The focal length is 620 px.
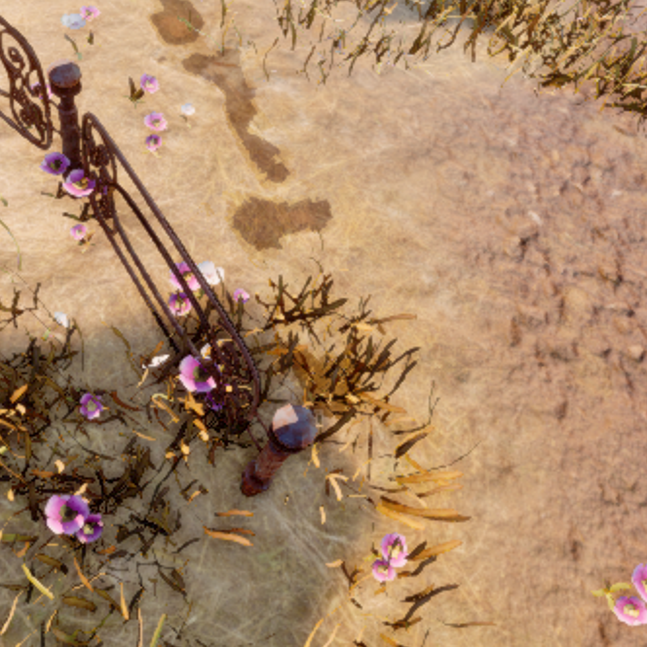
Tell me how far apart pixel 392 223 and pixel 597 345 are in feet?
4.61

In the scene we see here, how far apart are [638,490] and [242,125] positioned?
3.17 meters

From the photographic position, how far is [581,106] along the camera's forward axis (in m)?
5.19

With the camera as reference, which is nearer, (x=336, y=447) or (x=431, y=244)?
(x=336, y=447)

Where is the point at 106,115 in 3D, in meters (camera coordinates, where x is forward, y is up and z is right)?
(3.90, 1.39, -1.45)

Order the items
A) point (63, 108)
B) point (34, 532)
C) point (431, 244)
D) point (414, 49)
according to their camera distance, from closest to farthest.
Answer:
point (34, 532) → point (63, 108) → point (431, 244) → point (414, 49)

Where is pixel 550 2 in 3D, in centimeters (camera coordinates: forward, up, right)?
(579, 290, 199)

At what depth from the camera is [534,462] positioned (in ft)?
11.7

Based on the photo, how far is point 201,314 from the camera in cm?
261

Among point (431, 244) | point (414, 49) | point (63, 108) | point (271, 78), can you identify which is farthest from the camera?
point (414, 49)

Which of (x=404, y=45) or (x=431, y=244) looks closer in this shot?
(x=431, y=244)

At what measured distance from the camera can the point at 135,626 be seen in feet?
8.80

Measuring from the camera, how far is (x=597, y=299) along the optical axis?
4.29m

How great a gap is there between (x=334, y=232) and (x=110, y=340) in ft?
5.10

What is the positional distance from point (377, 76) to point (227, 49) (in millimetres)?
1177

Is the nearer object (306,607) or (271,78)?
(306,607)

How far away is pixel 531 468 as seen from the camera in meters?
3.55

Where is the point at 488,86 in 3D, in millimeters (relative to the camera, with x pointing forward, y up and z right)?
(5076, 1889, 1267)

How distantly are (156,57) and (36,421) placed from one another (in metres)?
2.84

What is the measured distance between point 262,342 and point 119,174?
4.62ft

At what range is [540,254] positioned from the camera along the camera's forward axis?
4381 mm

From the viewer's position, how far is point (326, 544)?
3076 millimetres

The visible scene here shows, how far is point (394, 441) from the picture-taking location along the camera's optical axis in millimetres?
3428
